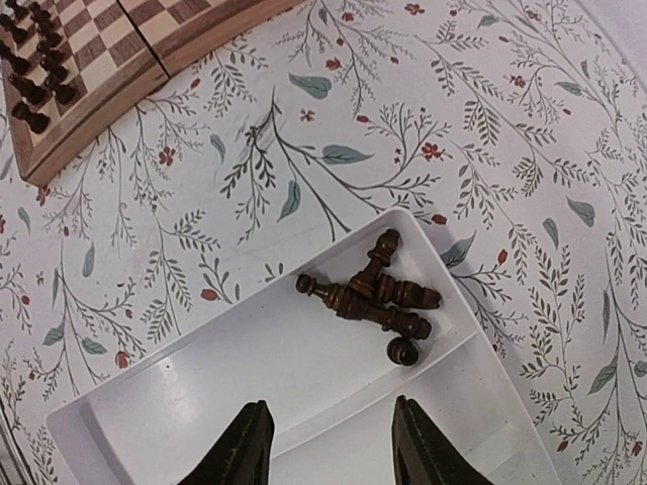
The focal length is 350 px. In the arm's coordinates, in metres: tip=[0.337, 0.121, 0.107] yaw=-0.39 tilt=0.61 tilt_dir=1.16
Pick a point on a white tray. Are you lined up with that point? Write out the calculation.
White tray: at (279, 349)
Spot straight below the gripper: (325, 359)
Gap right in the picture ≈ -0.028 m
Gap up in the picture ≈ 0.007 m
Picture right, in the arm's axes = (cos(yaw), sin(yaw)) = (cos(-0.39), sin(-0.39)) = (0.925, -0.380)
Picture up, in the arm's axes = (-sin(yaw), cos(yaw)) = (0.380, 0.925)
Move = gap right * picture right + gap up * picture up = -0.028 * (0.925, -0.380) + 0.007 * (0.380, 0.925) = (-0.023, 0.017) m
Target = tip + move = (0.337, 0.121) + (-0.023, 0.017) = (0.314, 0.138) m
Length of the move = sqrt((-0.023)^2 + 0.017^2) = 0.029 m
Lined up (within 0.02 m)? 0.029 >= 0.02, so no
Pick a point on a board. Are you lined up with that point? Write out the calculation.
Board: at (124, 47)
Spot straight below the gripper: (325, 359)
Gap right in the picture ≈ -0.155 m
Gap up in the picture ≈ 0.224 m
Picture right, in the arm's axes = (cos(yaw), sin(yaw)) = (cos(-0.39), sin(-0.39)) = (0.925, -0.380)
Picture up, in the arm's axes = (-sin(yaw), cos(yaw)) = (0.380, 0.925)
Move = gap right * picture right + gap up * picture up = -0.155 * (0.925, -0.380) + 0.224 * (0.380, 0.925) = (-0.058, 0.266) m
Target = tip + move = (0.337, 0.121) + (-0.058, 0.266) = (0.279, 0.387) m
Length of the move = sqrt((-0.058)^2 + 0.266^2) = 0.272 m
Lined up (within 0.02 m)? 0.272 >= 0.02, so no
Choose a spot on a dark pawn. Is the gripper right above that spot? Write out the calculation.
Dark pawn: at (36, 120)
Spot straight below the gripper: (325, 359)
Gap right in the picture ≈ -0.224 m
Gap up in the picture ≈ 0.165 m
Picture right, in the arm's axes = (cos(yaw), sin(yaw)) = (cos(-0.39), sin(-0.39)) = (0.925, -0.380)
Picture up, in the arm's axes = (-sin(yaw), cos(yaw)) = (0.380, 0.925)
Move = gap right * picture right + gap up * picture up = -0.224 * (0.925, -0.380) + 0.165 * (0.380, 0.925) = (-0.145, 0.238) m
Target = tip + move = (0.337, 0.121) + (-0.145, 0.238) = (0.192, 0.359) m
Length of the move = sqrt((-0.145)^2 + 0.238^2) = 0.279 m
Lined up (within 0.02 m)? 0.279 >= 0.02, so no
